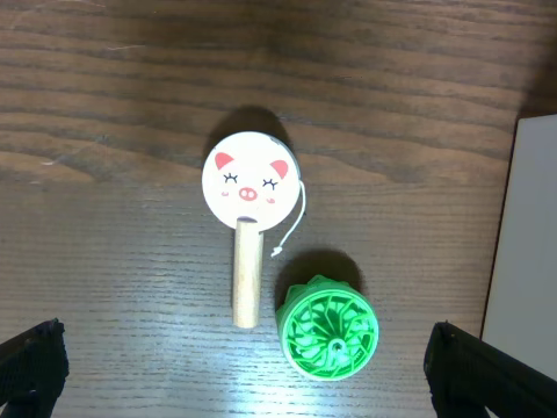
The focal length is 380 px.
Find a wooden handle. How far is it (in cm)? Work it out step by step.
Pixel: (250, 237)
Edge pixels: (244, 328), (249, 220)
Size in the image = sqrt((249 - 244)**2 + (328 - 220)**2) = 108 px
Real size ~ 5.9 cm
Distance from the camera = focal length * real size / size in the image = 380 * 5.9 / 108 = 20.8 cm
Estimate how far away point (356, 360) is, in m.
0.193
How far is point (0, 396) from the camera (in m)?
0.072
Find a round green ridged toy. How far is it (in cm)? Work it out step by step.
Pixel: (326, 319)
Edge pixels: (282, 348), (372, 308)
Size in the image = sqrt((372 - 282)**2 + (348 - 308)**2) = 98 px
Real size ~ 5.0 cm
Distance from the camera = focal length * real size / size in the image = 380 * 5.0 / 98 = 19.4 cm
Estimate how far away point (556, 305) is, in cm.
17.4
